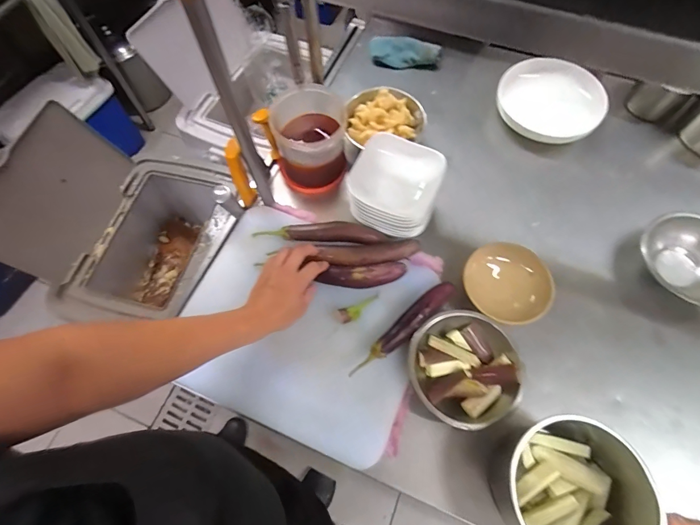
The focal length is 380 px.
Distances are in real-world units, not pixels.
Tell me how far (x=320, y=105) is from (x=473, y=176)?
0.341 metres

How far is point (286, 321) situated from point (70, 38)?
1665 millimetres

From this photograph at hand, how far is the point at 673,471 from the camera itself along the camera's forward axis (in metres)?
0.569

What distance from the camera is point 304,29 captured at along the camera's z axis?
0.597 m

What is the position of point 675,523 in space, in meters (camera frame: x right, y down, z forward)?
(0.442, 0.354, 0.510)

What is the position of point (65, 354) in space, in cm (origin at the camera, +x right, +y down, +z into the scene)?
(-27.9, 9.0, 36.9)

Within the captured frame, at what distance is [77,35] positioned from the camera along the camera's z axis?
1.537 meters

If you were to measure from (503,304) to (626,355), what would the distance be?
0.216 meters

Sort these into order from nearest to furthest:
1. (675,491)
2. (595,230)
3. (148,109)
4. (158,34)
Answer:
(675,491)
(595,230)
(158,34)
(148,109)

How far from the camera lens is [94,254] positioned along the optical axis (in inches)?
35.34

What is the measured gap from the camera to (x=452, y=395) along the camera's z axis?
0.579 m

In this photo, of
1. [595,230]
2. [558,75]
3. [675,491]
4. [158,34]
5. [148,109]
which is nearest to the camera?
[675,491]

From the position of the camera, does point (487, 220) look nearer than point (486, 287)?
No

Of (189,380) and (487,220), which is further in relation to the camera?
(487,220)

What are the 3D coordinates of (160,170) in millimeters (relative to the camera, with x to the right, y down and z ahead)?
(-510, -248, 1011)

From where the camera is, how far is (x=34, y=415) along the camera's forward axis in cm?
34.8

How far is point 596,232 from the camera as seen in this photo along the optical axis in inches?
29.35

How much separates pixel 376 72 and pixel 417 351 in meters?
0.686

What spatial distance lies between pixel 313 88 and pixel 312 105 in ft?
0.143

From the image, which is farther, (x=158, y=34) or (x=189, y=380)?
(x=158, y=34)

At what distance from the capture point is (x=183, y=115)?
1.072 meters

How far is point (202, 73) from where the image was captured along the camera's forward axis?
118.7cm

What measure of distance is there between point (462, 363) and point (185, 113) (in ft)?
3.276
